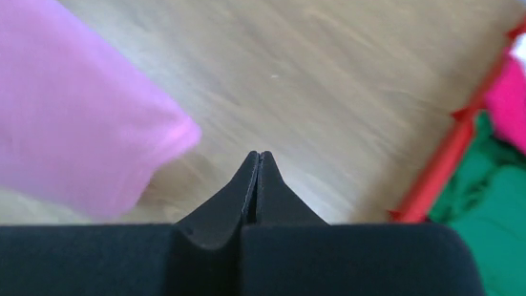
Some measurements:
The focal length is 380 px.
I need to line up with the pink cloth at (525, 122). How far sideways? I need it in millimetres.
253 millimetres right.
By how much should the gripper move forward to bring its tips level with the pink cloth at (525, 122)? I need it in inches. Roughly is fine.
About 6 inches.
